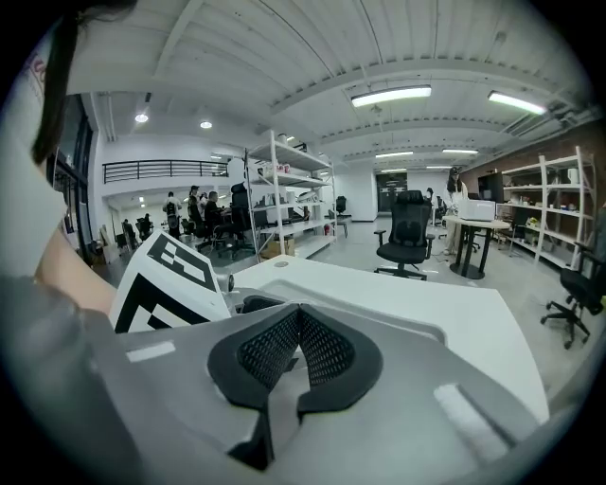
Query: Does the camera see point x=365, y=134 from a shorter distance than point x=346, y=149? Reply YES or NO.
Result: YES
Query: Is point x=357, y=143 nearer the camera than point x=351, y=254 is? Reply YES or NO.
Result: NO
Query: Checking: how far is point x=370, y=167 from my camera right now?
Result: 3.96 m
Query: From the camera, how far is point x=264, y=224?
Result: 2.11 m
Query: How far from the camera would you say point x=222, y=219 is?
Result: 2.09 m
